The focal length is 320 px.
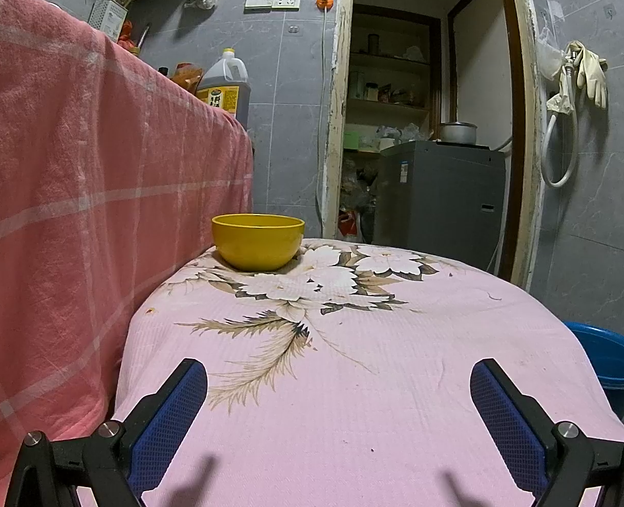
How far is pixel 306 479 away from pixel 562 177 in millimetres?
1125

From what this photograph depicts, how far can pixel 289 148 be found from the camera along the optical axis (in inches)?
33.90

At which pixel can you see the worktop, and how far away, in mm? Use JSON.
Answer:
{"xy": [359, 439], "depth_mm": 139}

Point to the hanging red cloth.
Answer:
(52, 209)

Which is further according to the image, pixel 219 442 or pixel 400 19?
pixel 400 19

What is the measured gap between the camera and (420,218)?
126.5 cm

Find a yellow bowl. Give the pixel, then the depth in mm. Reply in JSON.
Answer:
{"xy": [258, 240], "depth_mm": 409}

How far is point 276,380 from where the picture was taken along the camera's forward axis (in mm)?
185

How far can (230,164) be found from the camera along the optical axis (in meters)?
0.57

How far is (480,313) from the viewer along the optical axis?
11.38 inches

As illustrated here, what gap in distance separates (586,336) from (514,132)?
851 millimetres

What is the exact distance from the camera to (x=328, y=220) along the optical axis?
2.984ft

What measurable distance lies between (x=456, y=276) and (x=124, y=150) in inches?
16.73

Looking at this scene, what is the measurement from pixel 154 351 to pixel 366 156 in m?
1.91

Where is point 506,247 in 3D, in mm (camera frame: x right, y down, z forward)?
(736, -32, 1032)

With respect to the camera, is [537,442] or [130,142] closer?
[537,442]

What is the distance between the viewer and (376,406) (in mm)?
164

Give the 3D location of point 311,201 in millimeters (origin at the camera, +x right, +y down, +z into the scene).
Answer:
(-3, -149, 896)

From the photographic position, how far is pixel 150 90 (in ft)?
0.82

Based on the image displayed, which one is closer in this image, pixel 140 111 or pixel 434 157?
pixel 140 111

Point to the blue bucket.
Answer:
(610,366)
